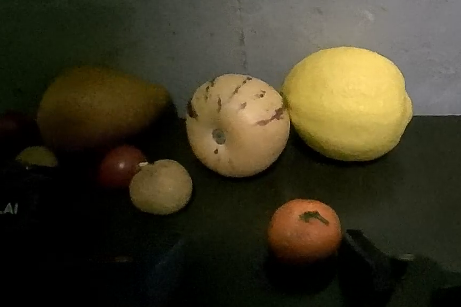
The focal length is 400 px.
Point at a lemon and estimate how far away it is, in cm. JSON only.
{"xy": [347, 99], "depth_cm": 15.6}
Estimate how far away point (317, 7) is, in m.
0.171
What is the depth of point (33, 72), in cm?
21.0
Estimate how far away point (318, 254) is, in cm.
14.0
